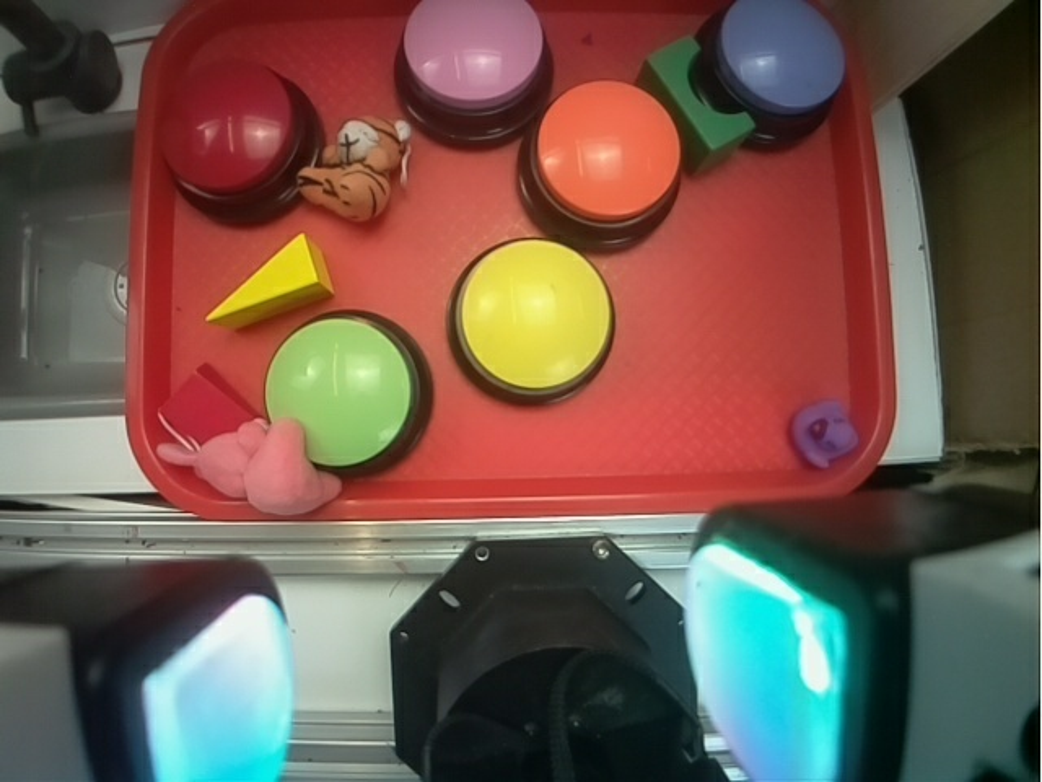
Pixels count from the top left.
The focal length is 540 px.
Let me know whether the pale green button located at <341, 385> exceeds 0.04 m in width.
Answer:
Yep
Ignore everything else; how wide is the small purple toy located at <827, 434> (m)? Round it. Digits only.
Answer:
0.03
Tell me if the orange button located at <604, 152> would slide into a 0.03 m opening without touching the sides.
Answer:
Nope
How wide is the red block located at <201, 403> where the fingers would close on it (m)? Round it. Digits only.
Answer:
0.03
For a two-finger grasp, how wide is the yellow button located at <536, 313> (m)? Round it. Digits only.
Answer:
0.08
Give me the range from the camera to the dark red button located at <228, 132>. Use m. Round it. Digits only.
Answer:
0.26
